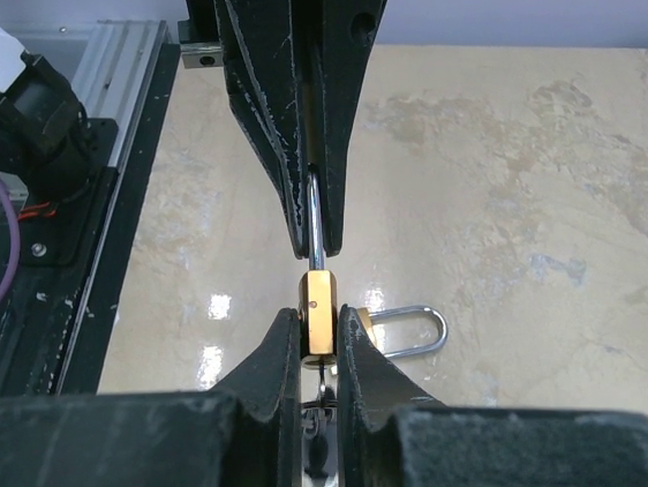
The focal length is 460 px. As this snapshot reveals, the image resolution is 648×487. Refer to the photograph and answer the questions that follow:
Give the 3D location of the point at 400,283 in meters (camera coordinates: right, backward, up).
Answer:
(0.076, -0.447, -0.040)

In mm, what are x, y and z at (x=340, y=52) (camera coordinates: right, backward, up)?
(5, -140, 58)

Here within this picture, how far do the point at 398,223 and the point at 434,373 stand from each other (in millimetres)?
162

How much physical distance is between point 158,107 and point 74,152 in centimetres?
15.3

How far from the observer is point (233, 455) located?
3.7 centimetres

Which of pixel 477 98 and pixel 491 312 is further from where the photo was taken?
pixel 477 98

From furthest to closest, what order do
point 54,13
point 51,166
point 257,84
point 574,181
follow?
1. point 54,13
2. point 574,181
3. point 51,166
4. point 257,84

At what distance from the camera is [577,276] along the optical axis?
0.451 meters

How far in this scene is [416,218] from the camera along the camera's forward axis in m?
0.487

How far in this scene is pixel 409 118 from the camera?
56.4cm

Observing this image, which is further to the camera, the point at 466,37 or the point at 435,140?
the point at 466,37

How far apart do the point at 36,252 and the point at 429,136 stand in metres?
0.445

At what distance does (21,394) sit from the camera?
388mm

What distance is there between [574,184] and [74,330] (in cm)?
54.8

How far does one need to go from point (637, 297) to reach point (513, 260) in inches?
4.80

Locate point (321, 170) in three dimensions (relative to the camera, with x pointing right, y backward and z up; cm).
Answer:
(-0.1, -15.6, 2.5)

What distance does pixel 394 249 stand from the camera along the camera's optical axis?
1.530 ft

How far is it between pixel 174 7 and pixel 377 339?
0.536m

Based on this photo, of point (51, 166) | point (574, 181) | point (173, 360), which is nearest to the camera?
point (173, 360)

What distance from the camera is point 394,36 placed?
0.646 m

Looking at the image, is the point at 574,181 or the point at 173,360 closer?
the point at 173,360

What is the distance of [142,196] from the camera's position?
0.506 meters

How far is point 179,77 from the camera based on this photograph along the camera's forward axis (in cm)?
60.2
